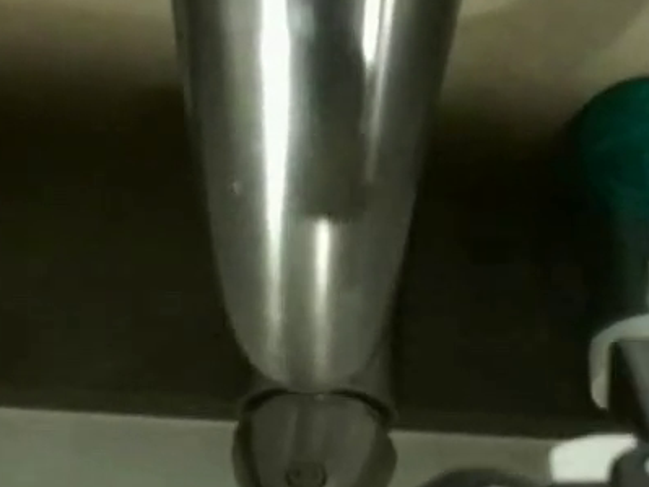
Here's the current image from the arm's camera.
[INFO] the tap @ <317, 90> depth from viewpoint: 18.2 centimetres
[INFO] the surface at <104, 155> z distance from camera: 50.5 centimetres
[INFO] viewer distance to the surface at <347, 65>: 18.0 centimetres
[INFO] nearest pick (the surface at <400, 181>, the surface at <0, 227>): The surface at <400, 181>
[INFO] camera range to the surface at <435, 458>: 46.6 centimetres
